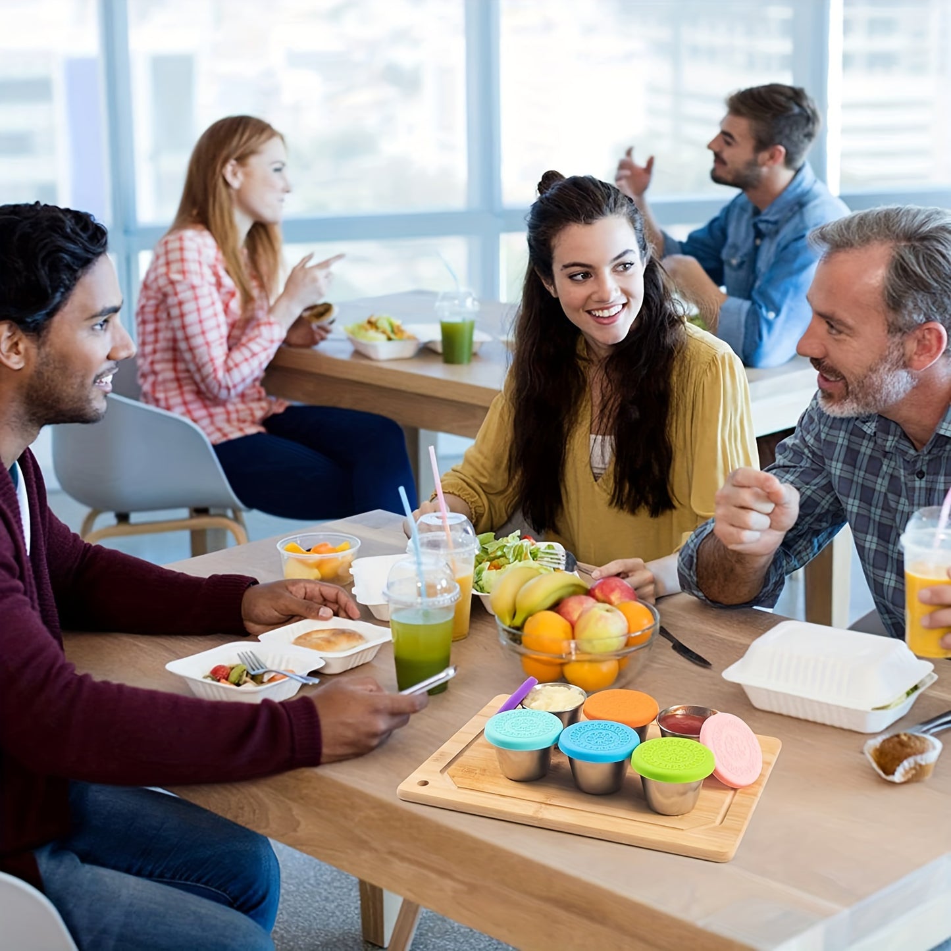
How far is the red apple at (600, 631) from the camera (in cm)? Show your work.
Opposite edges: (573, 629), (628, 629)
Actual size: about 5.9 cm
Size in the image = 628 - 573 = 55 px
Focal length: about 1310 px
Distance from the camera = focal length * actual size / size in the image = 1310 * 5.9 / 55 = 140.5 cm
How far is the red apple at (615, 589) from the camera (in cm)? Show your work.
Opposite edges: (590, 588), (636, 600)
Actual size: about 5.5 cm
Size in the image = sqrt((636 - 590)^2 + (600 - 588)^2) = 48 px
Distance from the camera = focal length * actual size / size in the image = 1310 * 5.5 / 48 = 150.1 cm
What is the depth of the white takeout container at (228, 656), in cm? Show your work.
Opposite edges: (165, 665), (322, 665)
Actual size: about 18.1 cm
Size in the image = 322 - 165 = 157 px
Distance from the camera = focal length * actual size / size in the image = 1310 * 18.1 / 157 = 151.0 cm
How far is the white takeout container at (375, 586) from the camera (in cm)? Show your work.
Opposite edges: (387, 555), (387, 622)
Actual size: about 9.1 cm
Size in the image = 622 - 555 = 67 px
Distance from the camera = focal length * actual size / size in the image = 1310 * 9.1 / 67 = 177.9 cm
